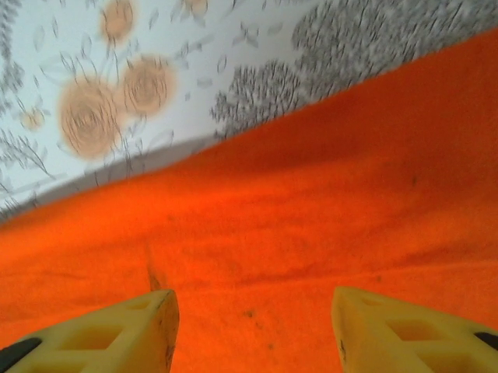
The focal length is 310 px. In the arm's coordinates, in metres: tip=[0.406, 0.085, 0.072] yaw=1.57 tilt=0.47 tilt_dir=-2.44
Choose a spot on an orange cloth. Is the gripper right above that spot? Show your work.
Orange cloth: pixel (367, 189)
Going straight down, the gripper lands at: (289, 250)
Gap right in the picture ~ 0.035 m
Gap up in the picture ~ 0.030 m
Picture right, in the arm's axes = (cos(yaw), sin(yaw)) = (cos(1.57), sin(1.57)) = (0.001, 1.000)
Picture up, in the arm's axes = (-sin(yaw), cos(yaw)) = (-1.000, 0.001)
Move = gap right * picture right + gap up * picture up = 0.035 * (0.001, 1.000) + 0.030 * (-1.000, 0.001) = (-0.030, 0.035) m
New position = tip + move = (0.406, 0.085) + (-0.030, 0.035) = (0.376, 0.120) m
Length of the move = sqrt((-0.030)**2 + 0.035**2) = 0.046 m
Lined up (within 0.02 m)? 0.046 >= 0.02, so no
